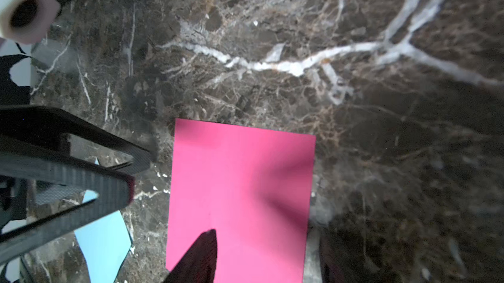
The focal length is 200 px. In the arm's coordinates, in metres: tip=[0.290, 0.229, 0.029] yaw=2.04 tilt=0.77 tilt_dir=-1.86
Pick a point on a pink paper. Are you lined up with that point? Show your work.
Pink paper: at (241, 190)
Going straight down, the gripper lands at: (286, 224)
Gap right in the picture ~ -0.031 m
Gap up in the picture ~ 0.014 m
Picture right, in the arm's axes = (cos(yaw), sin(yaw)) = (cos(2.04), sin(2.04)) = (-0.452, 0.892)
Picture up, in the arm's axes = (-sin(yaw), cos(yaw)) = (-0.892, -0.452)
Move = gap right * picture right + gap up * picture up = -0.031 * (-0.452, 0.892) + 0.014 * (-0.892, -0.452) = (0.002, -0.034) m
Goal = tip + move = (0.290, 0.229) + (0.002, -0.034) = (0.292, 0.195) m
Distance to move = sqrt(0.002**2 + (-0.034)**2) = 0.034 m
Lined up (within 0.02 m)? 0.034 >= 0.02, so no
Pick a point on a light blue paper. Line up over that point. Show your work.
Light blue paper: at (103, 238)
Going straight down, the gripper lands at: (286, 224)
Gap right in the picture ~ -0.237 m
Gap up in the picture ~ -0.068 m
Picture right, in the arm's axes = (cos(yaw), sin(yaw)) = (cos(2.04), sin(2.04)) = (-0.452, 0.892)
Picture up, in the arm's axes = (-sin(yaw), cos(yaw)) = (-0.892, -0.452)
Move = gap right * picture right + gap up * picture up = -0.237 * (-0.452, 0.892) + (-0.068) * (-0.892, -0.452) = (0.168, -0.181) m
Goal = tip + move = (0.290, 0.229) + (0.168, -0.181) = (0.458, 0.048) m
Distance to move = sqrt(0.168**2 + (-0.181)**2) = 0.247 m
Lined up before the move (within 0.02 m)? 0.247 >= 0.02, so no
